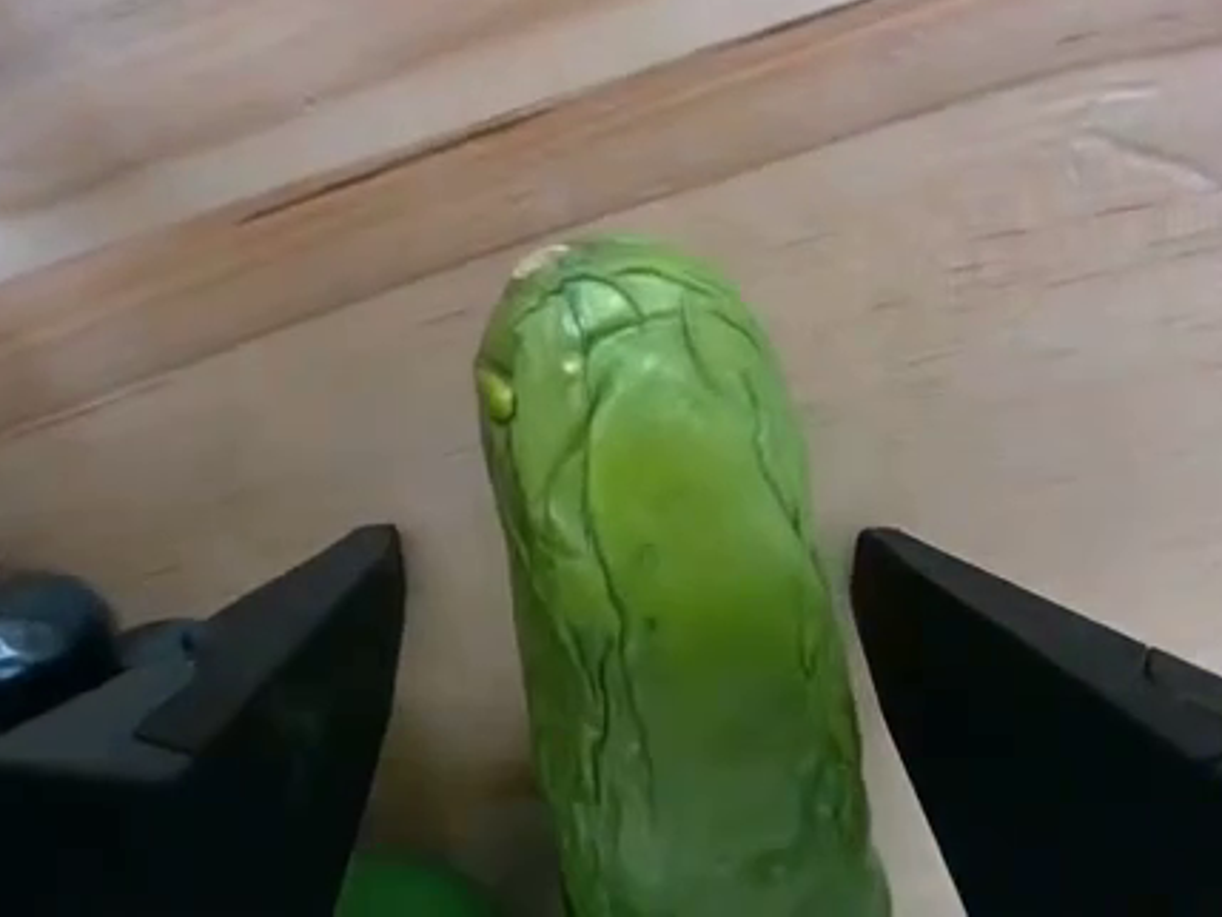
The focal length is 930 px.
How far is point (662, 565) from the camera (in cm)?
8.2
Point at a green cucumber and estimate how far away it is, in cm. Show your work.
Pixel: (662, 636)
Opposite edges: (515, 613), (824, 563)
Span in pixels = sqrt((824 - 515)**2 + (613 - 563)**2) = 313 px
Physical span ~ 3.0 cm
Distance = focal length * physical span / span in pixels = 930 * 3.0 / 313 = 8.9 cm
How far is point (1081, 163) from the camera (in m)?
0.088
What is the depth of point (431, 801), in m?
0.130
